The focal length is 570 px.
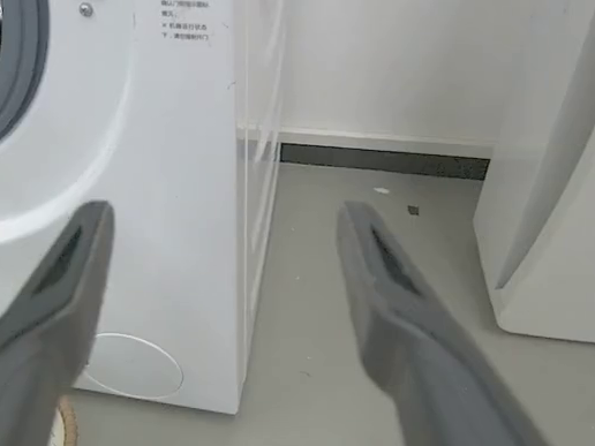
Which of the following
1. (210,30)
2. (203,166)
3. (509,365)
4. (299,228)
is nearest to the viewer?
(210,30)

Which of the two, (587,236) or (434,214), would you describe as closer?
(587,236)

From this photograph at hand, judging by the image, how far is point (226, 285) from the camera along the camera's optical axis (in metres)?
0.479

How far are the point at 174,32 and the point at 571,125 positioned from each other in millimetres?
417

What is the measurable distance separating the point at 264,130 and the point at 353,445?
0.350 metres

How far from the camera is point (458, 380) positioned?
8.1cm

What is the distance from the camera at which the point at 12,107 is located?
0.400 meters

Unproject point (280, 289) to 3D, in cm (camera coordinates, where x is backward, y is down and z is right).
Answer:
(-79.3, 9.1, -2.6)

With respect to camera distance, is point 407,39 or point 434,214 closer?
point 407,39

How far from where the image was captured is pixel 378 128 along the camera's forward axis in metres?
0.962

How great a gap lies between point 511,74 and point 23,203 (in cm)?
71.5

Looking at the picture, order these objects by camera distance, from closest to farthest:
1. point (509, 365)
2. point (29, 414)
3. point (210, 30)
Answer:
point (29, 414)
point (210, 30)
point (509, 365)

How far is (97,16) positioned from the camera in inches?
13.79

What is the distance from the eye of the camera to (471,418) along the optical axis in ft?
0.247

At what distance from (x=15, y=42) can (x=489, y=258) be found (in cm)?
63.0

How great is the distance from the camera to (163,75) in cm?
35.4

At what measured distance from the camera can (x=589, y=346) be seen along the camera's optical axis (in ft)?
2.483

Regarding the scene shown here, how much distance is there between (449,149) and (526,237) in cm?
31.8

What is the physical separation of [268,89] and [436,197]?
46.9 cm

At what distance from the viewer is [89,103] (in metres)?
0.394

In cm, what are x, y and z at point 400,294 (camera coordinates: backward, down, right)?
(-9.3, 1.1, 1.6)

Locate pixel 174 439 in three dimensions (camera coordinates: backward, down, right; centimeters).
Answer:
(-61.6, 23.5, -13.4)

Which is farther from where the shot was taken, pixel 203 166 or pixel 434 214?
pixel 434 214
